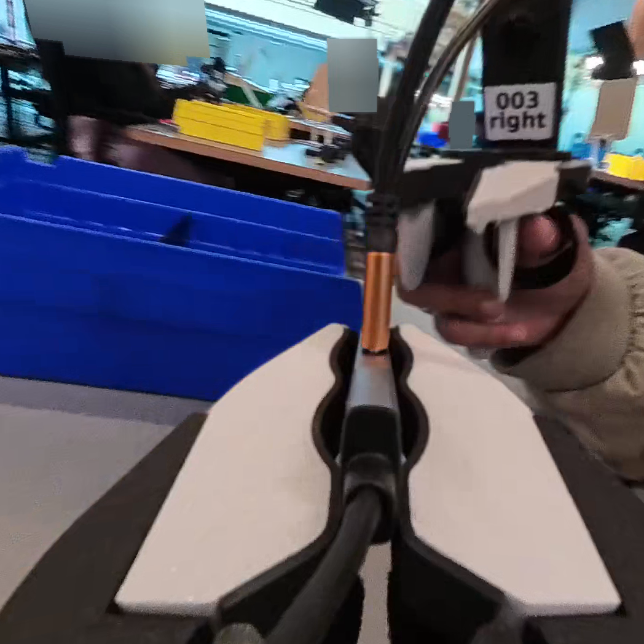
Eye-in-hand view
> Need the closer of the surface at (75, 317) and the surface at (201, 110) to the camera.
surface at (75, 317)
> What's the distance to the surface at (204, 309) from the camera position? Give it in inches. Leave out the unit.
11.8
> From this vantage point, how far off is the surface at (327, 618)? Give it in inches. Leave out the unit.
2.1
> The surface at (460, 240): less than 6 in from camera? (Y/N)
N
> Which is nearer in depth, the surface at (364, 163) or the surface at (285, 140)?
surface at (285, 140)
